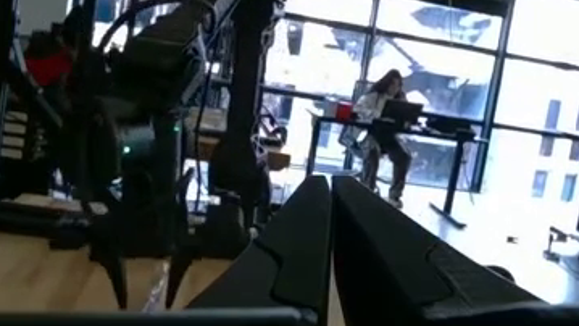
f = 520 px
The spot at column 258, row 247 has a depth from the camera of 0.08 metres.
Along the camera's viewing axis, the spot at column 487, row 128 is 4.69 metres out.
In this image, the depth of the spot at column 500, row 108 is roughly 4.69 metres.
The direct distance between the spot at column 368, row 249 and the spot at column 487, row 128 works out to 4.95 metres.
